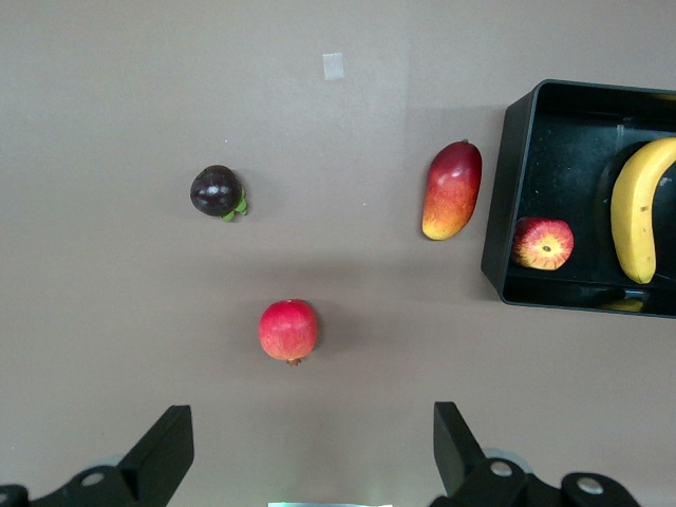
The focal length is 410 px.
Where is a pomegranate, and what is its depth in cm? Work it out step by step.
Location: (287, 326)
Endpoints: (287, 299), (287, 362)
Size in pixels = 362 - 299 = 63 px
Actual size ~ 8.0 cm
Depth = focal length * actual size / size in pixels = 410 * 8.0 / 63 = 52.1 cm
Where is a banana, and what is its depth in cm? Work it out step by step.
Location: (646, 166)
Endpoints: (626, 273), (650, 142)
Size in pixels = sqrt((650 - 626)**2 + (273 - 142)**2) = 133 px
Actual size ~ 16.5 cm
Depth = focal length * actual size / size in pixels = 410 * 16.5 / 133 = 50.9 cm
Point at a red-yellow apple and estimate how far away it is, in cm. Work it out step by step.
Location: (543, 243)
Endpoints: (539, 269), (547, 219)
Size in pixels = sqrt((547 - 539)**2 + (269 - 219)**2) = 51 px
Actual size ~ 6.0 cm
Depth = focal length * actual size / size in pixels = 410 * 6.0 / 51 = 48.2 cm
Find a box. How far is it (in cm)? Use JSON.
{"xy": [571, 132], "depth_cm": 51.3}
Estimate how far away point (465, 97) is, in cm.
50.5
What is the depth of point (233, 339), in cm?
57.8
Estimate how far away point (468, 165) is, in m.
0.47
